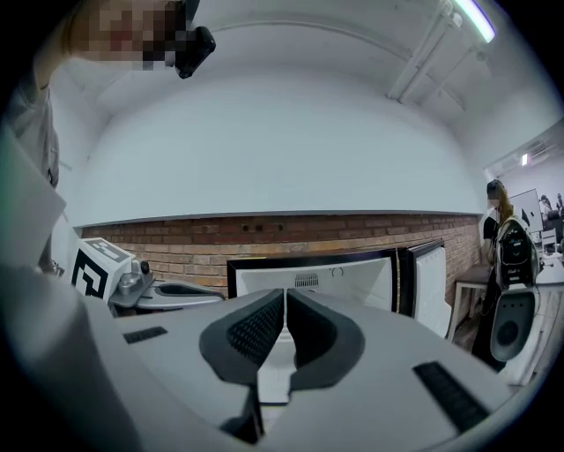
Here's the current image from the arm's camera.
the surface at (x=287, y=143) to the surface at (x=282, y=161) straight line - 0.125 meters.
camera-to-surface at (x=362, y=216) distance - 0.734 meters.
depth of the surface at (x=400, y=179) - 0.668 meters.
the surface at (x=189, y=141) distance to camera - 0.644 meters.
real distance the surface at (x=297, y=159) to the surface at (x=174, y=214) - 0.694 meters.
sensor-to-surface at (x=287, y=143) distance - 0.662 meters.
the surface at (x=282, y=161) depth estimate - 0.640 meters.
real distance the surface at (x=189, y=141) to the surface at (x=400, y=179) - 1.348 meters.
